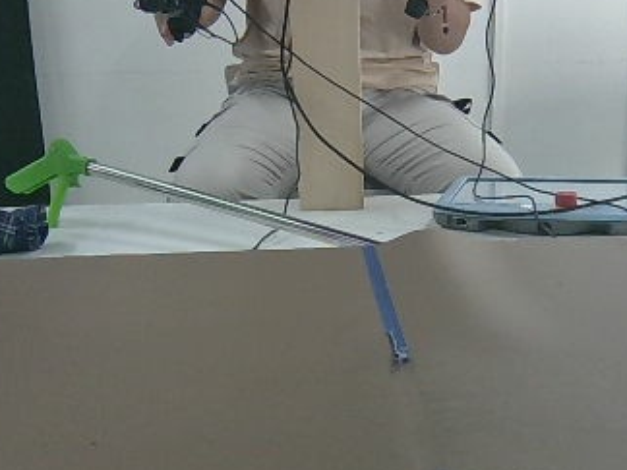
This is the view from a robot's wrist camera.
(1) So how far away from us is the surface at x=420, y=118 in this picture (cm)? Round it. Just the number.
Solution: 162
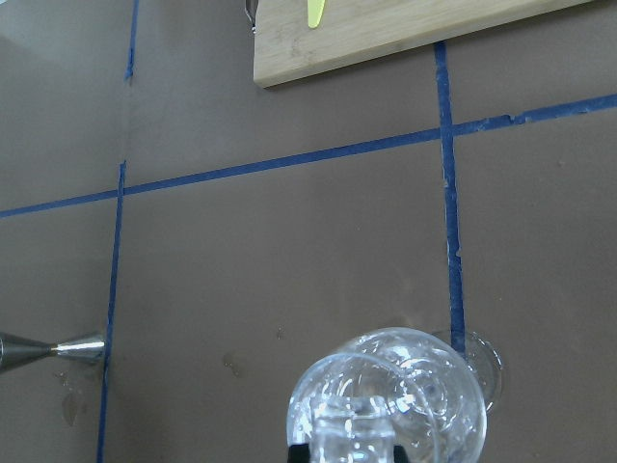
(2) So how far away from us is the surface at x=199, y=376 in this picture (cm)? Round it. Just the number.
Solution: 46
